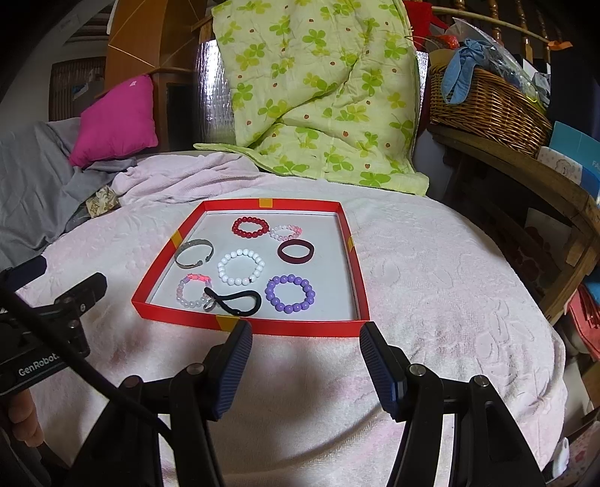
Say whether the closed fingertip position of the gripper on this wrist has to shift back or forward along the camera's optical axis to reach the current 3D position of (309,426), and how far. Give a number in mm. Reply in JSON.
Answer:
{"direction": "forward", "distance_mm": 29}

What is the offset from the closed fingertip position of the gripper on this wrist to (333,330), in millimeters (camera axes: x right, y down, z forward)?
(28, 29, 92)

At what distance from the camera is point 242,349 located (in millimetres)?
96

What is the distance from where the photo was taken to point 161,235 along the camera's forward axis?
35.9cm

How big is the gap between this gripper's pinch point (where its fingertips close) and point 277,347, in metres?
0.102

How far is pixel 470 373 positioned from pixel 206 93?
126.2 centimetres

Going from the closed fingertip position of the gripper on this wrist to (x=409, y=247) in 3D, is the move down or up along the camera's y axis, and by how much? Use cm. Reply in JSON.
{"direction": "up", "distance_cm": 6.7}

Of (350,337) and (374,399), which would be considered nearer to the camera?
(374,399)

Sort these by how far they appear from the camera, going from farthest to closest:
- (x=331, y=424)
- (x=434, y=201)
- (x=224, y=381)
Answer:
(x=434, y=201), (x=331, y=424), (x=224, y=381)

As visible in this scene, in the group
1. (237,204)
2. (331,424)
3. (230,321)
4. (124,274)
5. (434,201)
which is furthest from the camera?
(434,201)

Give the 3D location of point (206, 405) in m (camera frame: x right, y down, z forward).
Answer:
(-0.033, 0.047, 0.061)

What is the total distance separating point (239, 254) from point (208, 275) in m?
0.055

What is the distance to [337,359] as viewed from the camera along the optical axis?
211mm

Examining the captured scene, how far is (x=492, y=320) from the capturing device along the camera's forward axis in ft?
0.832

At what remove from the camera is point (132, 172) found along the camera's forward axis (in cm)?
53.3

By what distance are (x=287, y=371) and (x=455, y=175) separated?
111.1 cm

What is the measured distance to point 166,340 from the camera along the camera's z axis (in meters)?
0.209

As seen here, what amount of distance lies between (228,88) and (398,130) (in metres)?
0.746

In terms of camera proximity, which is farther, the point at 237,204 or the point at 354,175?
the point at 354,175

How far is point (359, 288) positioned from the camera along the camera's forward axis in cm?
26.3

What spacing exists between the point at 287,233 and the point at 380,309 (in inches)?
7.47

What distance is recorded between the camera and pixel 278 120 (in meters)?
0.756

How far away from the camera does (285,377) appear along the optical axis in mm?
193

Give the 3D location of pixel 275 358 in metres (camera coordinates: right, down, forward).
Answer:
(-0.027, 0.091, 0.207)

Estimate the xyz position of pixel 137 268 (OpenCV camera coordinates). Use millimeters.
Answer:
(-261, 7, 291)

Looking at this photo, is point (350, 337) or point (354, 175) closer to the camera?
point (350, 337)

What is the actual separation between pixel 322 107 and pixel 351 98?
0.406ft
